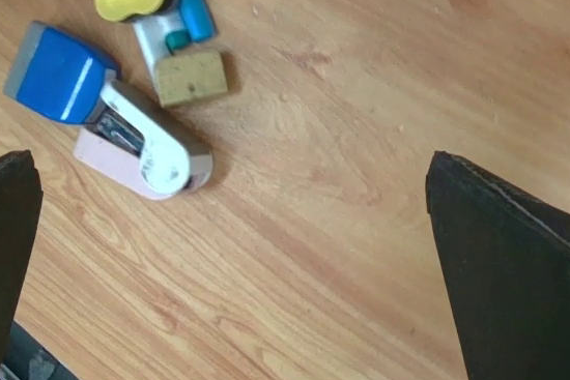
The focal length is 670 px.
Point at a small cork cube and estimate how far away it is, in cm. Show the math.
Position in the image: (189, 72)
Edge pixels: (155, 84), (224, 69)
Span in the image = sqrt((224 - 155)^2 + (84 - 69)^2) = 71 px
Physical span ≈ 3.3 cm
Distance = focal length * physical span / span in the image = 670 * 3.3 / 71 = 31.1 cm
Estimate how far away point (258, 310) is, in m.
0.313
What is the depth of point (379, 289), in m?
0.294
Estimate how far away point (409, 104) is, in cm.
29.4
